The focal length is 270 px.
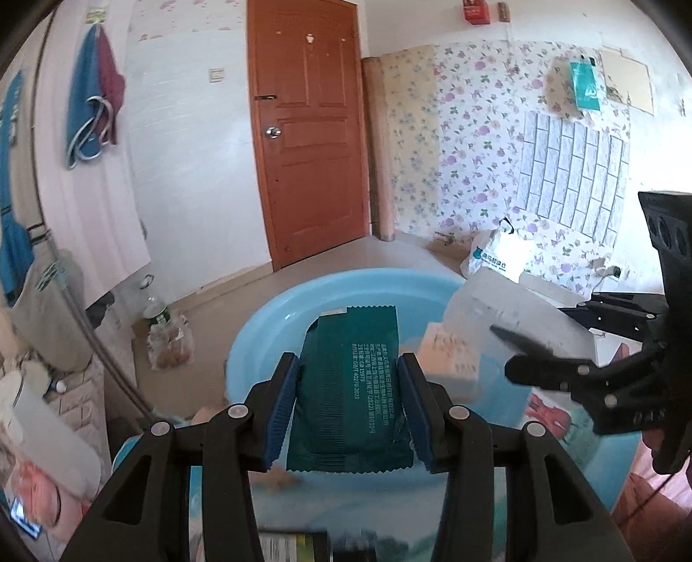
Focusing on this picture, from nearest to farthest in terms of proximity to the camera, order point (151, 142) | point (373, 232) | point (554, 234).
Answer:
point (151, 142) → point (554, 234) → point (373, 232)

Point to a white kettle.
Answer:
[45,436]

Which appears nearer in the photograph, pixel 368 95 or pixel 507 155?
pixel 507 155

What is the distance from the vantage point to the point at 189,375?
920 mm

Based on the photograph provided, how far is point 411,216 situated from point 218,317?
53.76 inches

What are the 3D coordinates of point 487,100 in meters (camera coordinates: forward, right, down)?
(1.052, 0.739, -0.958)

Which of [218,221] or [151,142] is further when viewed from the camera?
[218,221]

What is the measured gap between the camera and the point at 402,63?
4.165ft

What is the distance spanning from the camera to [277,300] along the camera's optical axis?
25.9 cm

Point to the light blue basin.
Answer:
(274, 320)

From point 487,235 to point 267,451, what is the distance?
4.683 ft

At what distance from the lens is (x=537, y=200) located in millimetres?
1102

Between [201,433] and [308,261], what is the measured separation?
66.12 inches

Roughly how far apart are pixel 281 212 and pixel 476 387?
1513 millimetres

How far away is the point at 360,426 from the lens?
0.091 metres

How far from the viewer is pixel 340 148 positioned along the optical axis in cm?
159.9

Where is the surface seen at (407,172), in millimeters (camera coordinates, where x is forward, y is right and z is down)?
(1674, 405, -720)

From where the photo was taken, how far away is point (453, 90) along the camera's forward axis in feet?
3.803

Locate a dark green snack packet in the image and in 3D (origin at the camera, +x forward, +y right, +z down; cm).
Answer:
(351, 387), at (10.2, 0.2, 4.2)

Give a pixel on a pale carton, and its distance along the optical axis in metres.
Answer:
[451,352], 0.160 metres

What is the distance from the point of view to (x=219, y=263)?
1367 millimetres
